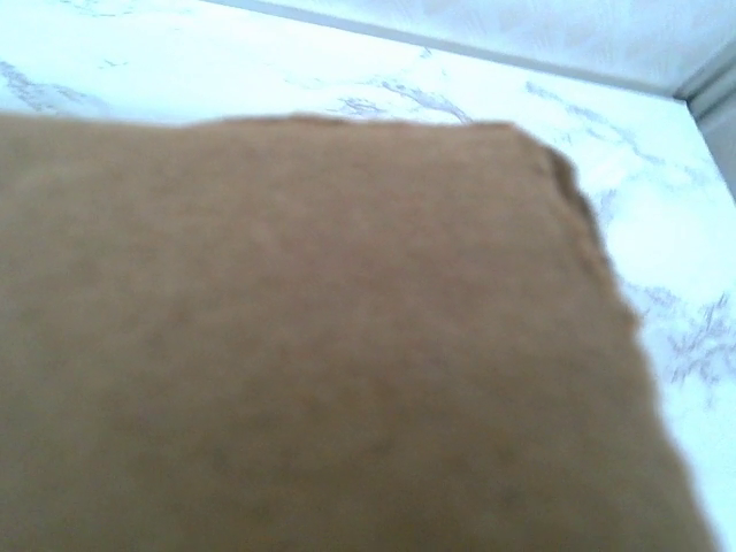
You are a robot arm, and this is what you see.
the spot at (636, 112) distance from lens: 36.7 centimeters
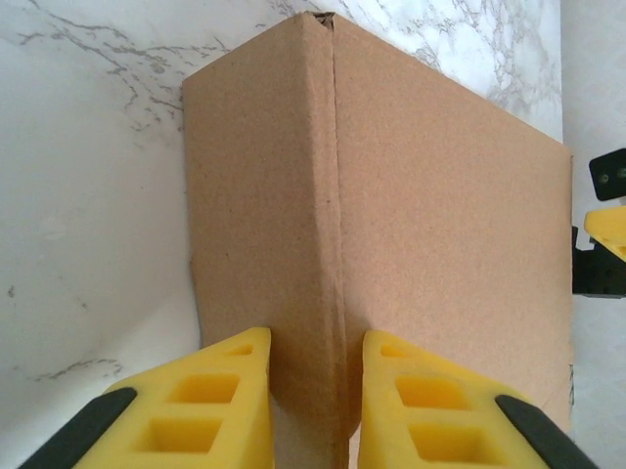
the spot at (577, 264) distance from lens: 35.7 centimeters
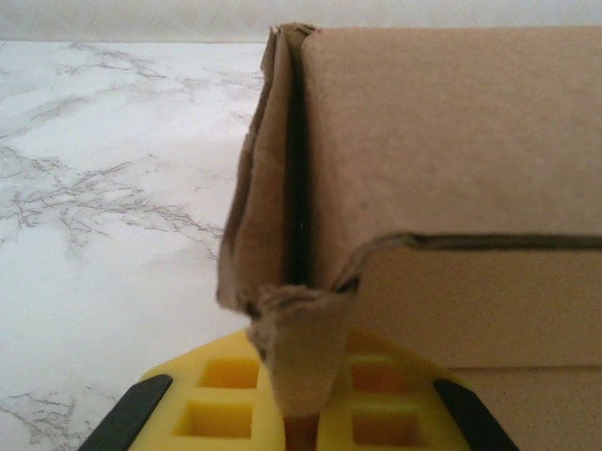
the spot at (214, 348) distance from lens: 7.4 centimeters
